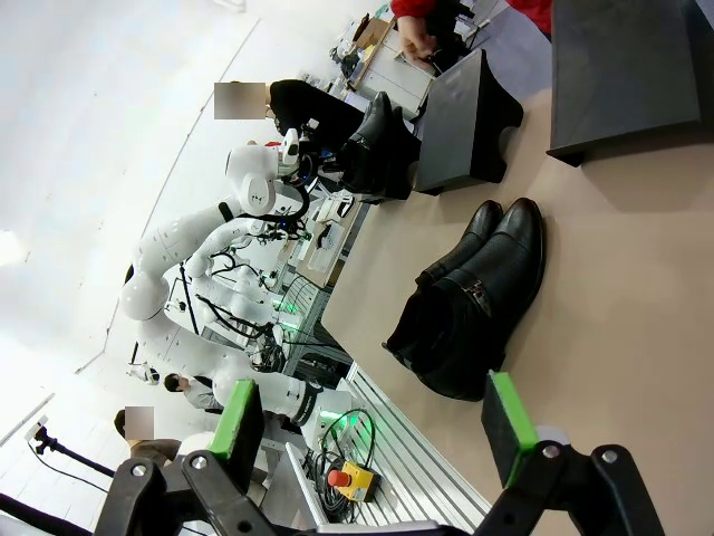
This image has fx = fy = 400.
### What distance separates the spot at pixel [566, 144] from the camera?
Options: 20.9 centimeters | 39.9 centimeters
39.9 centimeters

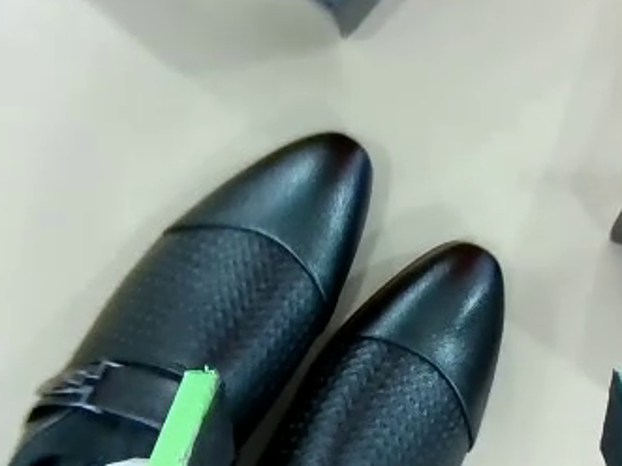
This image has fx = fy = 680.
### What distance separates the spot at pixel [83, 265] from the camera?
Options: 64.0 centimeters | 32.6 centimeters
32.6 centimeters

